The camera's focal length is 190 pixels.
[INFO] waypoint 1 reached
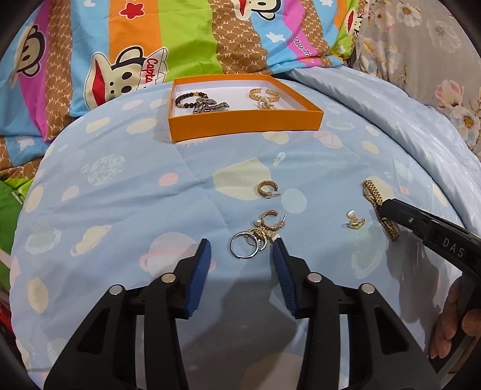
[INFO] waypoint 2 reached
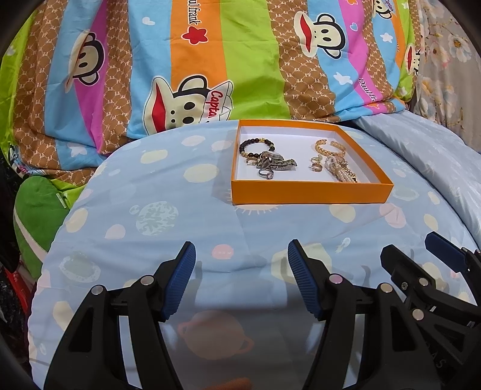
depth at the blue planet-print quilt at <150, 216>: 19.0 centimeters.
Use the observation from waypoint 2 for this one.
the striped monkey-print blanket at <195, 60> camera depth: 34.1 centimeters.
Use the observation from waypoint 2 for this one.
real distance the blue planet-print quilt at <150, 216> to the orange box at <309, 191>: 17.7 centimeters.
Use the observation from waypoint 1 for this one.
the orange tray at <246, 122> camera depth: 20.9 centimeters.
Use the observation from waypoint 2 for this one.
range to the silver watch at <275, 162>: 25.1 centimeters.
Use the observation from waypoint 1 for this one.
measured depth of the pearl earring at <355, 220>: 14.3 centimeters.
